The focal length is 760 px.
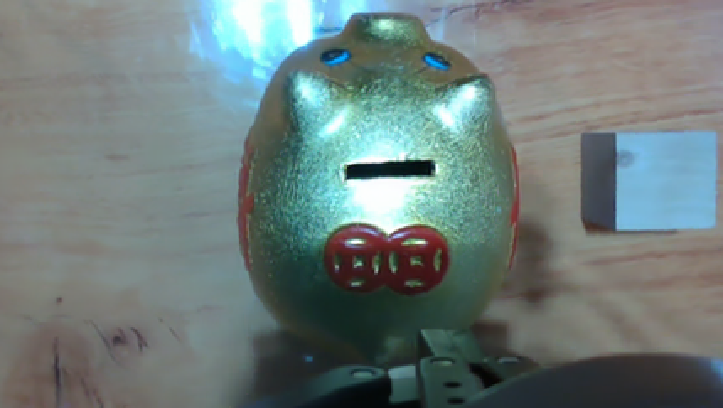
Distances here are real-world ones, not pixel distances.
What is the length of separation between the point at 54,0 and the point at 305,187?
0.652ft

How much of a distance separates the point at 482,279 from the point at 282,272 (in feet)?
0.279

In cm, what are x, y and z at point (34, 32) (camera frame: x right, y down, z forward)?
(-17.7, -9.3, 40.1)

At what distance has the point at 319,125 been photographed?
30.8 centimetres

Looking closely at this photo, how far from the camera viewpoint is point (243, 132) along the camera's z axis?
0.417m

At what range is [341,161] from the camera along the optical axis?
30.6 centimetres

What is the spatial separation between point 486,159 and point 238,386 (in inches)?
8.05

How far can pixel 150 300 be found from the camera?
1.384ft

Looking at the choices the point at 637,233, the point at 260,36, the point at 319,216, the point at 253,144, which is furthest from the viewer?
the point at 637,233

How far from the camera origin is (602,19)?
1.397ft

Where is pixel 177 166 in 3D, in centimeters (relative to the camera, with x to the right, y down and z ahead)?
(-10.1, -2.1, 41.5)

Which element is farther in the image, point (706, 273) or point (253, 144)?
point (706, 273)

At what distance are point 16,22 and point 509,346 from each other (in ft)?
1.072

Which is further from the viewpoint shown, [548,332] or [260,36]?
[548,332]

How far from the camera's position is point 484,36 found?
42.2 centimetres

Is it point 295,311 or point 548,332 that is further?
point 548,332

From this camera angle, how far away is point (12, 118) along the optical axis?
0.405 metres

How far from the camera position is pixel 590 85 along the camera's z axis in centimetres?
43.0

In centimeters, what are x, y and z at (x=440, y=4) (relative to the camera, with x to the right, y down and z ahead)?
(4.3, -11.0, 41.8)

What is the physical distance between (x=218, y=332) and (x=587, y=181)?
0.221m

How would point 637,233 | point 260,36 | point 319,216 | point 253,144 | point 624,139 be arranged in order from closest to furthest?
point 319,216, point 253,144, point 624,139, point 260,36, point 637,233

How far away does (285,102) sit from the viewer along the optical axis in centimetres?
31.3
